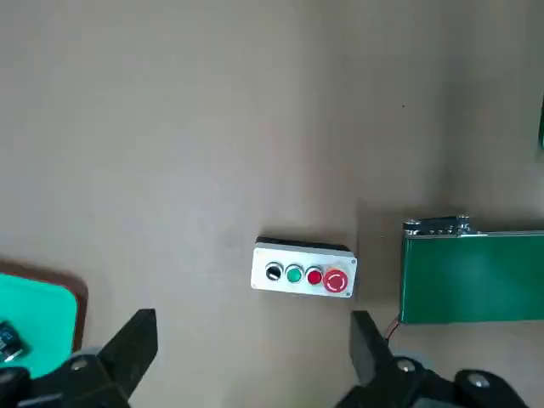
The control box is roughly 0.090m across.
Measured along its longest side, the control box is about 0.170m.
The green tray near x=40, y=309 has a depth from the camera of 0.607m.
